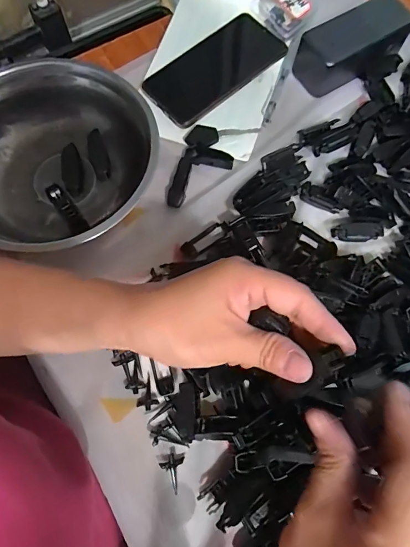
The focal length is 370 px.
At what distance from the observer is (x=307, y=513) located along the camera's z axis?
0.550ft

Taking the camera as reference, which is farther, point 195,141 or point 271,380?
point 195,141

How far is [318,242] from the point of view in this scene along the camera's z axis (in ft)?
1.242

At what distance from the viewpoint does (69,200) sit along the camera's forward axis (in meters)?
0.384

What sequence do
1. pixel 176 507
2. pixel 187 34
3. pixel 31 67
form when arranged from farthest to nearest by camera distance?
pixel 187 34
pixel 31 67
pixel 176 507

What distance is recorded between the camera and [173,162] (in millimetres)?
408

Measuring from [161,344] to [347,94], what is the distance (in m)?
0.389

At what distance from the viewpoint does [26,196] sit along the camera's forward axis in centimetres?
39.4

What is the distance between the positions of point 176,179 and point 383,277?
0.759 ft

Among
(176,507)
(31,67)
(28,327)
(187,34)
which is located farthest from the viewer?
(187,34)

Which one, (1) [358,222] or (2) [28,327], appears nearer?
(2) [28,327]

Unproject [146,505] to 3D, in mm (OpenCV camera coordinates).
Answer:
(-49, 195, 306)

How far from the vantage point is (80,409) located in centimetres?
32.1

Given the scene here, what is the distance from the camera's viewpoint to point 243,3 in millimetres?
450

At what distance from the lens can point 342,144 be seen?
1.317ft

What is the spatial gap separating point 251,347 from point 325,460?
0.212 feet

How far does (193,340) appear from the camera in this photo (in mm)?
195

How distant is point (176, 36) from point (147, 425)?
43.0 cm

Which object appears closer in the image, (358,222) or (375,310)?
(375,310)

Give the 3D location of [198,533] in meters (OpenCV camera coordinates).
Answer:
(-0.005, 0.216, 0.300)

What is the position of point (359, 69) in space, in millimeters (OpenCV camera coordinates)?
(180, -236, 430)

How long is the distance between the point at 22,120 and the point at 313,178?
31.4 centimetres

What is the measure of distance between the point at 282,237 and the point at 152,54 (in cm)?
27.5
